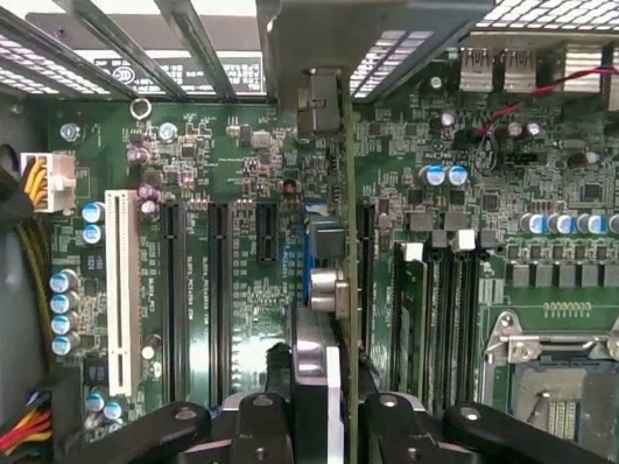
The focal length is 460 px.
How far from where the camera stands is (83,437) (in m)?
0.197

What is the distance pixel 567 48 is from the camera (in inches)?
6.81

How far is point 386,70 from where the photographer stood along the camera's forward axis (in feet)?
0.464

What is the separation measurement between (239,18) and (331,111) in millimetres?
32

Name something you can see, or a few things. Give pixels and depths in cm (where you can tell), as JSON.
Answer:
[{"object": "gpu", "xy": [328, 285]}, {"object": "motherboard", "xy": [209, 216], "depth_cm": 19.4}, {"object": "CPU socket", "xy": [558, 365], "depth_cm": 21.2}]

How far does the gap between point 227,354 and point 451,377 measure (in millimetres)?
101

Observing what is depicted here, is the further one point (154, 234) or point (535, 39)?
point (154, 234)

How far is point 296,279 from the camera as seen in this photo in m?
0.203

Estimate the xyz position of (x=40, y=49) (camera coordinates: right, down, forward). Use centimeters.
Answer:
(-7.3, -4.9, 11.9)

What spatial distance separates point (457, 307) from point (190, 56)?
0.152 metres

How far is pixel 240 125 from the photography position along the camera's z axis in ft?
0.637

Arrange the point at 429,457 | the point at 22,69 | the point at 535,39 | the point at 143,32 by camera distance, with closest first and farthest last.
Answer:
1. the point at 429,457
2. the point at 143,32
3. the point at 22,69
4. the point at 535,39

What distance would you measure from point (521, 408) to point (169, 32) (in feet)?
0.694

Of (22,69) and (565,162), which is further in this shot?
(565,162)

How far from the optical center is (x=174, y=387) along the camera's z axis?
0.662ft

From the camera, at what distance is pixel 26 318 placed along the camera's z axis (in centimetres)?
18.7

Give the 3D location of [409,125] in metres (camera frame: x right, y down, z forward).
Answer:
(0.043, -0.046, 0.200)

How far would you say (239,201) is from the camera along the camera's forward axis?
0.652 ft
